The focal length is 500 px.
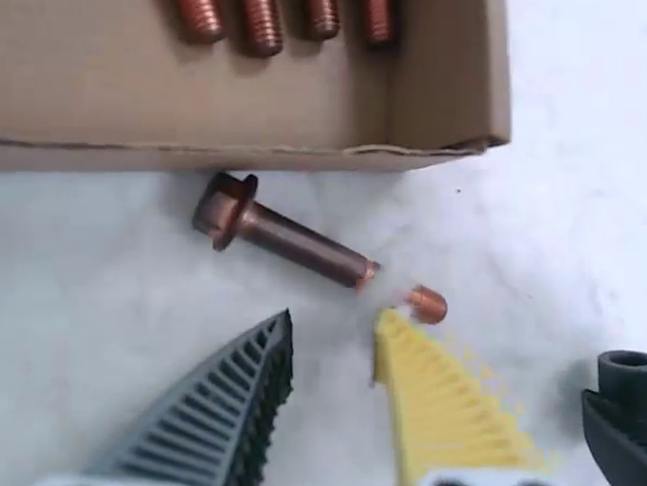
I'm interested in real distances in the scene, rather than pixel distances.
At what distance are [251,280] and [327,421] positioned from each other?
0.161 feet

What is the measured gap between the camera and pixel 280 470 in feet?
0.489

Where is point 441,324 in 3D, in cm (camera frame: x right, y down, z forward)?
(3.9, 2.7, 16.9)

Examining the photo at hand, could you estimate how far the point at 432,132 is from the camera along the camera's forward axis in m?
0.144

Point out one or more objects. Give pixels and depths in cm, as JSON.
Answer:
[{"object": "cardboard box", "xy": [187, 90], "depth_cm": 14.7}, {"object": "copper bolt", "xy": [288, 240], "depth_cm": 14.4}]

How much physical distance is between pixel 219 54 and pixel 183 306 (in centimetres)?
7.5

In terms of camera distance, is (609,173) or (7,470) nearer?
(7,470)

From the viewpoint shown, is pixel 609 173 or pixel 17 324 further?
pixel 609 173

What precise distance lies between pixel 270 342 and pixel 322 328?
0.039 meters

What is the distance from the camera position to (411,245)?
6.60 inches

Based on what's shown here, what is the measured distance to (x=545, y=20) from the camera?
193mm

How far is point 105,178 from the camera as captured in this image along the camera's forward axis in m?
0.139

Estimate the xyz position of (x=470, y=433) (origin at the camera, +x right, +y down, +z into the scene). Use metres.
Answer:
(0.025, 0.033, 0.088)

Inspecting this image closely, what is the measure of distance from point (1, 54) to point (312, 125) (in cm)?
8.7

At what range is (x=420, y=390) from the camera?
0.101 m

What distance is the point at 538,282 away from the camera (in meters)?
0.183

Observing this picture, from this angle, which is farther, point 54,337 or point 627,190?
point 627,190

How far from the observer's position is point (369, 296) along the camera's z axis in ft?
0.530
